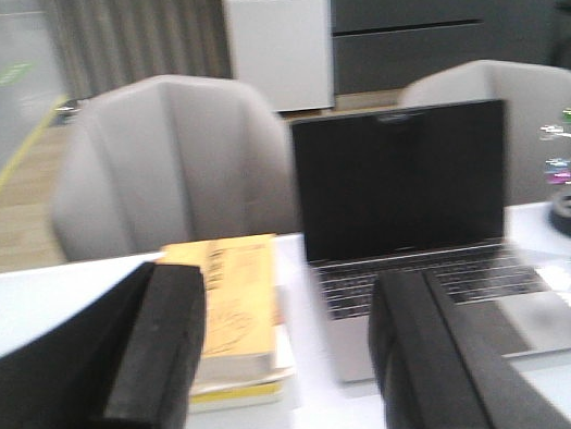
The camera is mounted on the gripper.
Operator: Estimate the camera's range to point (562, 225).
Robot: About 79.1cm.
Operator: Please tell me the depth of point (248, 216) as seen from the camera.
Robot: About 108.1cm.
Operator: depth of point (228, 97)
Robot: About 102.9cm.
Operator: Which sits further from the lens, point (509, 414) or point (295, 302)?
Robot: Point (295, 302).
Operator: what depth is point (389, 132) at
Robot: About 69.8cm.
